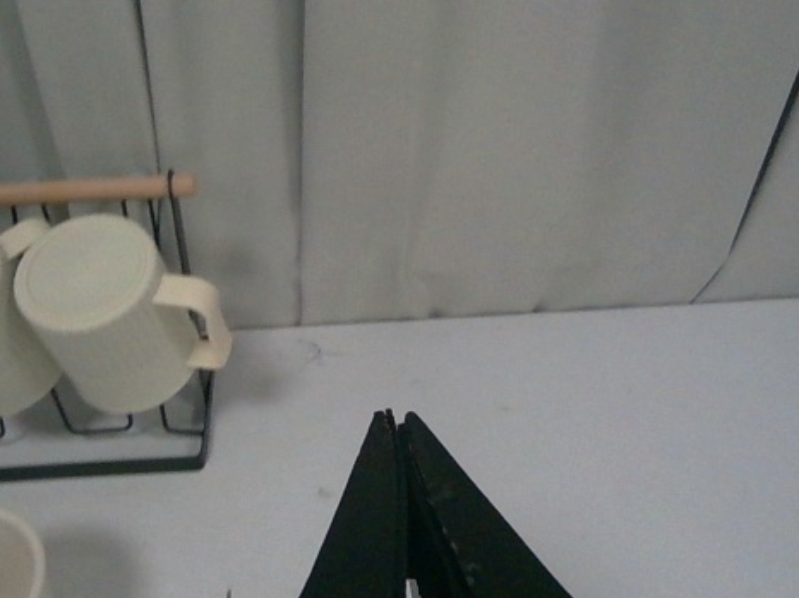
The estimated length of the cup at (96, 297) is 116mm.
The width across the cup at (96, 297) works out to 73mm.
